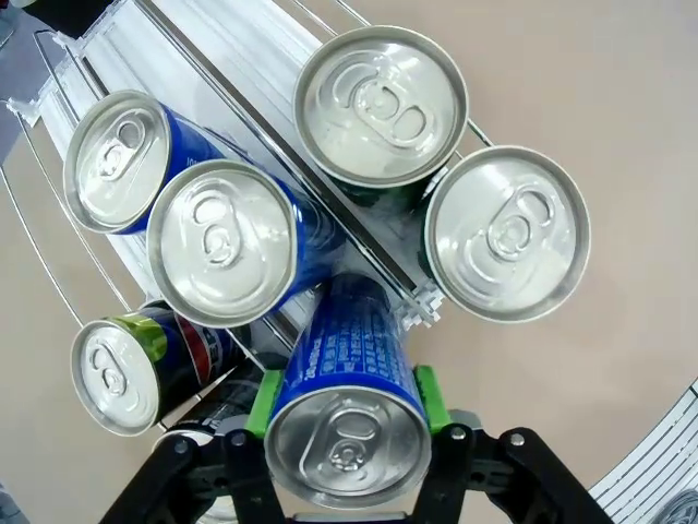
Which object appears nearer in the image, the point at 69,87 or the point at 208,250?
the point at 208,250

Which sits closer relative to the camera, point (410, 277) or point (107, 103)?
point (107, 103)

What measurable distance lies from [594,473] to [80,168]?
0.392 metres

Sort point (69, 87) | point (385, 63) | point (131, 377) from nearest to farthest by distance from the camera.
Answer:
1. point (385, 63)
2. point (131, 377)
3. point (69, 87)

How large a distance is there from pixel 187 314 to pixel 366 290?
108 millimetres

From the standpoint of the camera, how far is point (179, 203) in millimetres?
116

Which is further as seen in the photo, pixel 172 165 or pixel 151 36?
pixel 151 36

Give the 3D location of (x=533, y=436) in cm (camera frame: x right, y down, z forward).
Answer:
(5.2, 4.9, 9.7)

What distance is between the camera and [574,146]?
236 mm

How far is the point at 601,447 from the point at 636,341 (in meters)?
0.091

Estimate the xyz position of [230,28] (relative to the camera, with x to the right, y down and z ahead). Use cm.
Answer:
(-8.9, -17.5, 24.7)

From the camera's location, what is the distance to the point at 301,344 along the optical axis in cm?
13.9

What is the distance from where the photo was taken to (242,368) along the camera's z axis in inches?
8.61

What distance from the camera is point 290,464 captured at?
106 millimetres

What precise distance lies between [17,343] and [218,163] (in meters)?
0.361

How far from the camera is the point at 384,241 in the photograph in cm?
24.7

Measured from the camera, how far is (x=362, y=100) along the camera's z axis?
11.0 cm

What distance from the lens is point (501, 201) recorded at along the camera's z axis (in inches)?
4.25

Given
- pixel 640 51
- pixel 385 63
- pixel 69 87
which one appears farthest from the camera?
pixel 69 87

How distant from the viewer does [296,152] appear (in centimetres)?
24.9

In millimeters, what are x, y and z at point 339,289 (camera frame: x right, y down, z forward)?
(-6, 13, 198)

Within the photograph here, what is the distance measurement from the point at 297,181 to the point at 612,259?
22.9cm

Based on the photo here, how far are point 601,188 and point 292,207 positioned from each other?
23.4 cm
